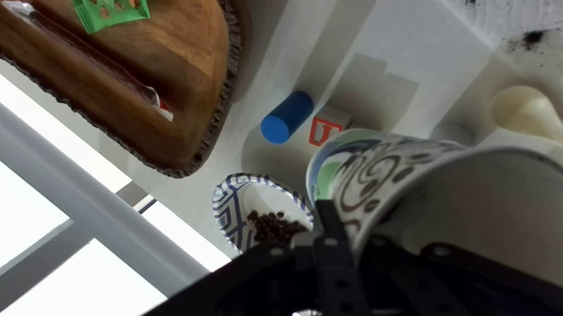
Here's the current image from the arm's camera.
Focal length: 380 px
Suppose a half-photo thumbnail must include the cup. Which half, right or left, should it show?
Right.
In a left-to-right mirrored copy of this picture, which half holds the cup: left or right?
Left.
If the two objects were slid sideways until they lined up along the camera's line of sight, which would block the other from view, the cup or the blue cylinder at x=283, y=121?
The cup.
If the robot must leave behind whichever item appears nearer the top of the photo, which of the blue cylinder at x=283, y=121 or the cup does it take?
The cup.
